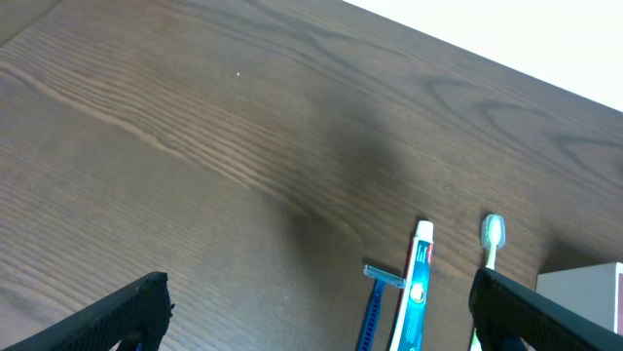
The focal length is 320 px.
After mirroring the image left-to-right, which would appear higher, the blue-and-white toothpaste tube at 407,335 or the toothbrush at 494,228?
=> the toothbrush
Turned upside down by a half turn, would the image show the toothbrush at 494,228 in its left half?
=> yes
If y counts upward from the bottom of the image, does max(y of the blue-and-white toothpaste tube at 407,335, y of the toothbrush at 494,228) equal the y of the blue-and-white toothpaste tube at 407,335?
=> no
